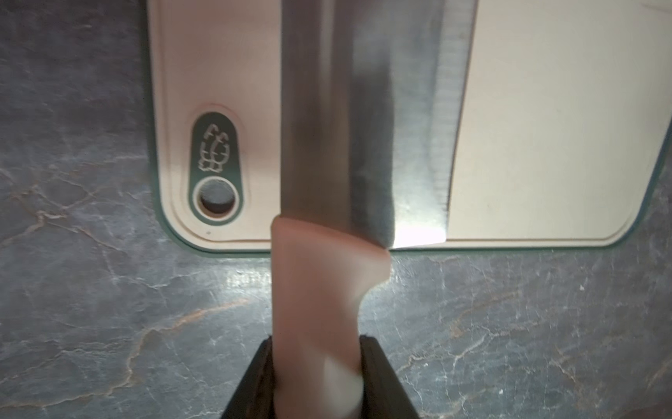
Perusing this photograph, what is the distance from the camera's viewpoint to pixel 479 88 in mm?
186

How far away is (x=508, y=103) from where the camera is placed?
0.194m

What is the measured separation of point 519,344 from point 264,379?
0.969ft

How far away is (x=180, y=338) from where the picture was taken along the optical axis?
0.187m

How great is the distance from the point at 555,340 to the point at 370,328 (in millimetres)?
207

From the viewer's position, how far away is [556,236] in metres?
0.237

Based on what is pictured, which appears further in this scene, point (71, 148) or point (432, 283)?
point (432, 283)

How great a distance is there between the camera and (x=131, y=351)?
0.591 feet

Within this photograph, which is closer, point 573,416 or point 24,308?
point 24,308

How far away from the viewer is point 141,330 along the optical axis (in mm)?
178

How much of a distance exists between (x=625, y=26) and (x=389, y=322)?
0.901 feet

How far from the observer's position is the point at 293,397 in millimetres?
75

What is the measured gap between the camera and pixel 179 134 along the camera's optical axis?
0.489 feet

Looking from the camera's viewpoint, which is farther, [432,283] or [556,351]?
[556,351]

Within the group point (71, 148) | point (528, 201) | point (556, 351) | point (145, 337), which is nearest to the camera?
point (71, 148)

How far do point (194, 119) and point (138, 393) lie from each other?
0.195 m

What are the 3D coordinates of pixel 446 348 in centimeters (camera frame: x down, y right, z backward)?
(12.0, 10.1, -25.2)

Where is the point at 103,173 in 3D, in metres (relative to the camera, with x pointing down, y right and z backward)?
(-0.020, -0.141, -0.148)

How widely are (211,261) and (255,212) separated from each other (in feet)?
0.156

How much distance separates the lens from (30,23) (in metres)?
0.123

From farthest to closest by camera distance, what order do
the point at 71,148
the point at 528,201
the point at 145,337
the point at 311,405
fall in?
the point at 528,201 > the point at 145,337 > the point at 71,148 > the point at 311,405

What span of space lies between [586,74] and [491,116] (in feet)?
0.269

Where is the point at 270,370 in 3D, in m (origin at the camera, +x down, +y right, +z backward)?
(0.045, -0.020, -0.078)
